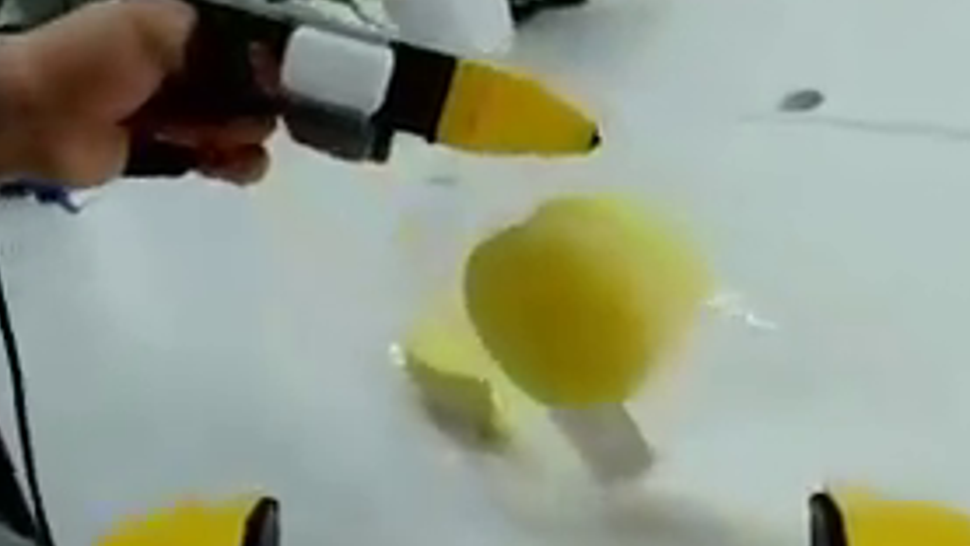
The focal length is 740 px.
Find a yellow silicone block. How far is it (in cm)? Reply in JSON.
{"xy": [586, 299], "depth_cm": 24.3}
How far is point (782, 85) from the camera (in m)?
0.61
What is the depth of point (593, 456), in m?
0.33
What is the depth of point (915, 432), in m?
0.28
